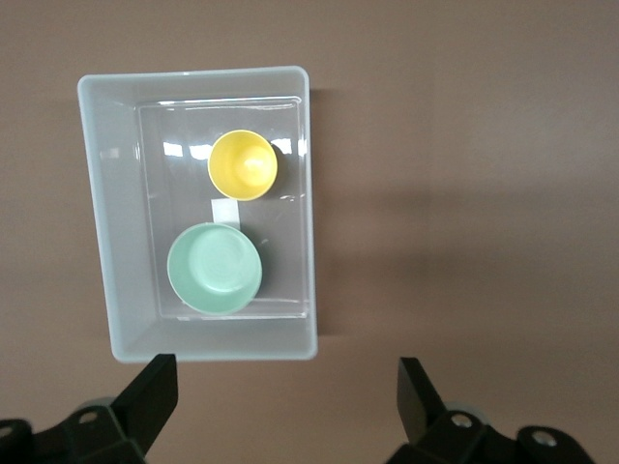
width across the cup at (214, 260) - 12 cm
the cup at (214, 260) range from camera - 52 cm
